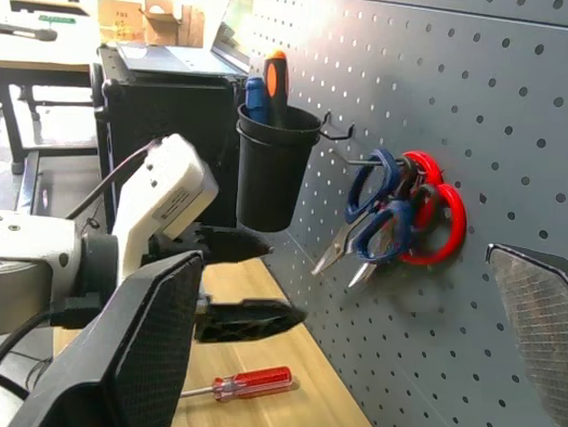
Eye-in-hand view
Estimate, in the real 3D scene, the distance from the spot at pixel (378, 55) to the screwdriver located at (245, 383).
13.5 in.
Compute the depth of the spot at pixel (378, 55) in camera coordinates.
14.5 in.
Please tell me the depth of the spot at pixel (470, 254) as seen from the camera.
11.5 in.
